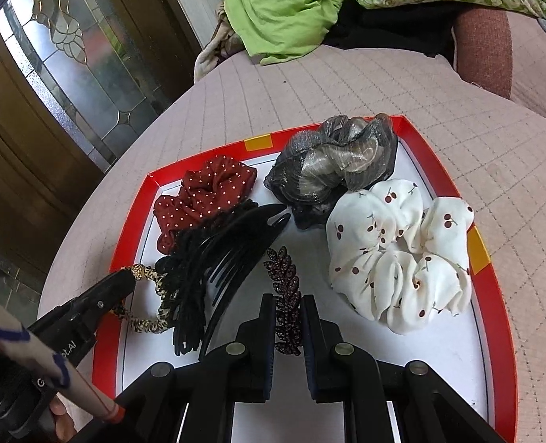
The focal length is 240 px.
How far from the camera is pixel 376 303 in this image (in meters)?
0.11

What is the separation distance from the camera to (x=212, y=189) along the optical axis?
194mm

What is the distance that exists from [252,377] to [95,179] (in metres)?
0.82

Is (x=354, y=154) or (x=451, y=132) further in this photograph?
(x=451, y=132)

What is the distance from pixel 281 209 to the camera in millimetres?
156

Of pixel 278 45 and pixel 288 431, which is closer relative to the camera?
pixel 288 431

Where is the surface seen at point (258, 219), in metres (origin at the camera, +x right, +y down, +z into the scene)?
(-0.009, -0.001, 0.148)

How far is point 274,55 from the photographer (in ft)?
1.20

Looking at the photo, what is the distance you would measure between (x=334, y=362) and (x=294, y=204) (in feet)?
0.32

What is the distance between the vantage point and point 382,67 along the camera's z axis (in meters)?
0.29

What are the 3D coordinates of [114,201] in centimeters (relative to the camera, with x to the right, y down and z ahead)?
(-23.0, -3.3, 29.8)

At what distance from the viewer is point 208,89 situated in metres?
0.41

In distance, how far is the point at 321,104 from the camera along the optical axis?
0.892ft

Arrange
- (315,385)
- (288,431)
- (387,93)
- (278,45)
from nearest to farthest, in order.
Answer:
(315,385), (288,431), (387,93), (278,45)

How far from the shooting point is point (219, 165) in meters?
0.20

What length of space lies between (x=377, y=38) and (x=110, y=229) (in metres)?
0.52

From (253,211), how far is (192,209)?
2.12 inches
